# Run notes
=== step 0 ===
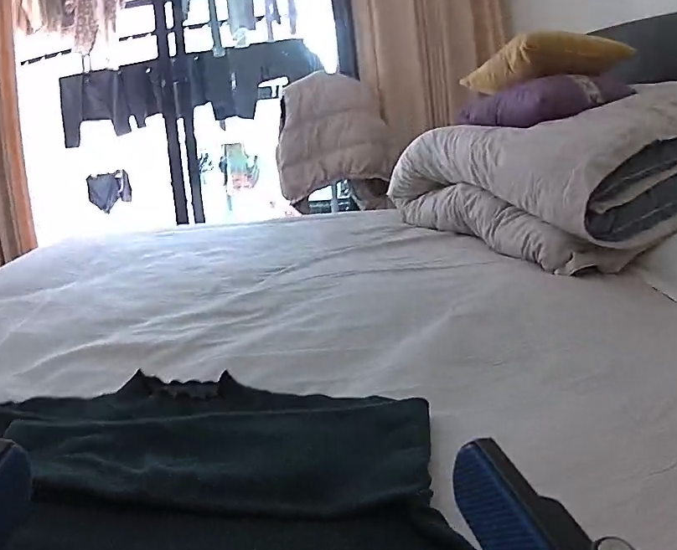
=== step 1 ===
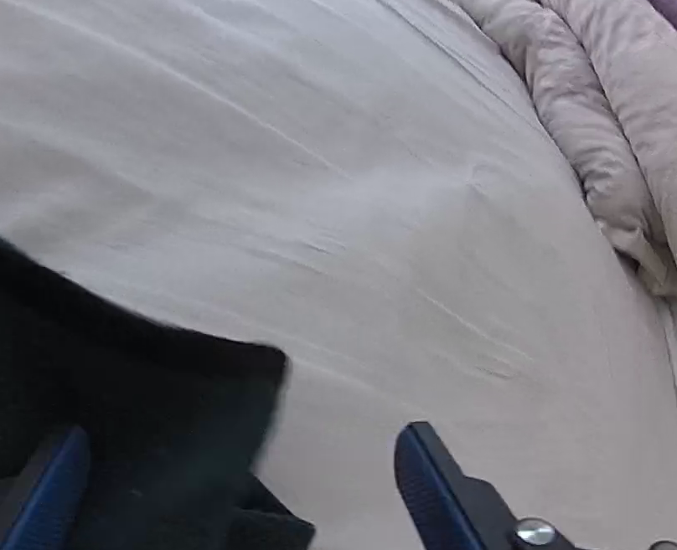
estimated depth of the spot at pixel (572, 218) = 22.1 inches.
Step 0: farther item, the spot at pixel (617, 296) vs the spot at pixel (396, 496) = The spot at pixel (617, 296).
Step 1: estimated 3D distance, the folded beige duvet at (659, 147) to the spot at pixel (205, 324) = 26.5 inches.
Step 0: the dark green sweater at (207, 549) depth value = 12.6 inches.
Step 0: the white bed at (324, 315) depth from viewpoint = 31.9 inches.
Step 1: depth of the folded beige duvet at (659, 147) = 23.4 inches.
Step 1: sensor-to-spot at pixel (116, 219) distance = 6.8 inches.
